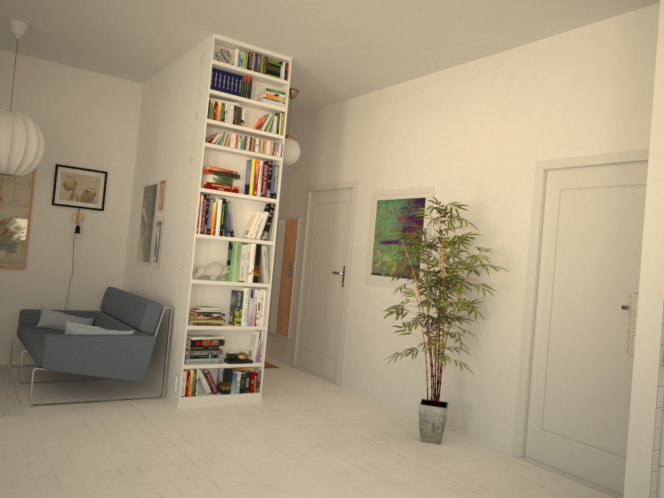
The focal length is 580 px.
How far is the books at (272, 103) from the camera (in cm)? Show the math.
Edge pixels: (258, 100), (286, 107)
Actual size ~ 24.8 cm
Size in the image = sqrt((286 - 258)**2 + (107 - 100)**2) = 29 px
Distance = focal length * actual size / size in the image = 580 * 24.8 / 29 = 496.0 cm
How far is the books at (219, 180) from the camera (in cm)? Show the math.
Edge pixels: (201, 177), (232, 181)
Actual size ~ 25.3 cm
Size in the image = sqrt((232 - 201)**2 + (181 - 177)**2) = 31 px
Distance = focal length * actual size / size in the image = 580 * 25.3 / 31 = 473.4 cm
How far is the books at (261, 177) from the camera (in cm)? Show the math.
Edge pixels: (263, 161), (262, 196)
Actual size ~ 29.3 cm
Size in the image = sqrt((263 - 262)**2 + (196 - 161)**2) = 35 px
Distance = focal length * actual size / size in the image = 580 * 29.3 / 35 = 485.5 cm
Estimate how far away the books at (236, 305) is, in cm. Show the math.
Edge pixels: (237, 290), (234, 325)
Actual size ~ 29.4 cm
Size in the image = sqrt((237 - 234)**2 + (325 - 290)**2) = 35 px
Distance = focal length * actual size / size in the image = 580 * 29.4 / 35 = 487.2 cm
